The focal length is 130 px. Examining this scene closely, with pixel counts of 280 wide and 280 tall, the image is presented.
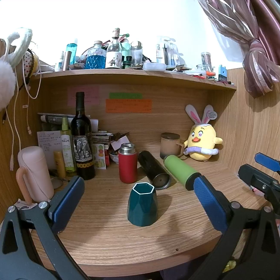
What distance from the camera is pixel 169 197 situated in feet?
1.168

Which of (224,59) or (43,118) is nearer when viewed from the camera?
(43,118)

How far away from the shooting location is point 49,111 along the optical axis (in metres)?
0.473

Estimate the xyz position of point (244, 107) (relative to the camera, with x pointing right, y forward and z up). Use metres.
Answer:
(0.423, 0.400, 0.130)

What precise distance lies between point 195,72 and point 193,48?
0.327 meters

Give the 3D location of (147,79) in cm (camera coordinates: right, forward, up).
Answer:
(2.6, 43.4, 21.3)

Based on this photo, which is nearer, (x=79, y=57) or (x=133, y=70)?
(x=133, y=70)

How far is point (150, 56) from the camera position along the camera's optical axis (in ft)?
1.787

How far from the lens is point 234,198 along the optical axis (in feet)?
1.029

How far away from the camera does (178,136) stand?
59.2 centimetres

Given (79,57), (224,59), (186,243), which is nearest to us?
(186,243)

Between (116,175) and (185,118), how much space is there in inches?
17.65

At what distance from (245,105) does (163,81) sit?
0.353 metres

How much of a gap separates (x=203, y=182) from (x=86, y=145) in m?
0.376

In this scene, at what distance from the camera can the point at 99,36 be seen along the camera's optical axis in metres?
0.468

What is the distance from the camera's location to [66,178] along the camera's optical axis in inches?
16.08

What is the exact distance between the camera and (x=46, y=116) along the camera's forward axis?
0.377m

